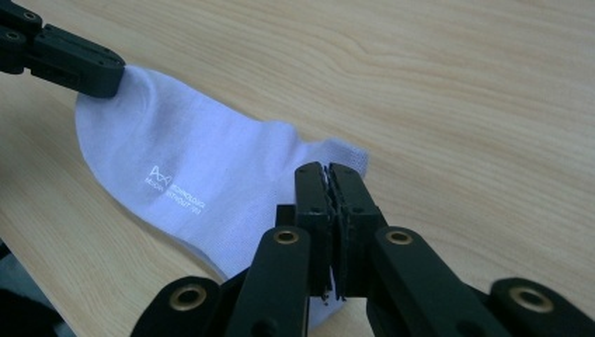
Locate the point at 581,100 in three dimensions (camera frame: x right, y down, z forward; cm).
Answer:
(17.1, -4.1, 18.2)

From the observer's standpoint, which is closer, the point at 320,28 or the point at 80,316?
the point at 80,316

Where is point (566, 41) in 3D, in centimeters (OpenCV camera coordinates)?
(18.5, -8.7, 20.8)

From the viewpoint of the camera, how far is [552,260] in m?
0.140

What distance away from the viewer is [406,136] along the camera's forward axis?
187 millimetres

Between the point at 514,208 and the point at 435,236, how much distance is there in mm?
44

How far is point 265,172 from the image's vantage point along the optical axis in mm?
173

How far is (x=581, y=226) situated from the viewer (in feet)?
0.478

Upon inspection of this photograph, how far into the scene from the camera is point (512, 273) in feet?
0.458

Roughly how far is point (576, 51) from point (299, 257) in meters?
0.251

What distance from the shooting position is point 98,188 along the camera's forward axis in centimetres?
19.9

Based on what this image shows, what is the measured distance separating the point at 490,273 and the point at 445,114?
0.097 m

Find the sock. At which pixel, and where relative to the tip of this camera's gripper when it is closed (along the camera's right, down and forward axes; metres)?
(190,174), offset (-0.073, -0.003, 0.069)

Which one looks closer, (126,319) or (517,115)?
(126,319)

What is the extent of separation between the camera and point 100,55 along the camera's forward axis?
0.173 metres

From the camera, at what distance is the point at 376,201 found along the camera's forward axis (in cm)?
16.7

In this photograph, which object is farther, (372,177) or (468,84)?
(468,84)

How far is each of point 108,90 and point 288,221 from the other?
0.499ft
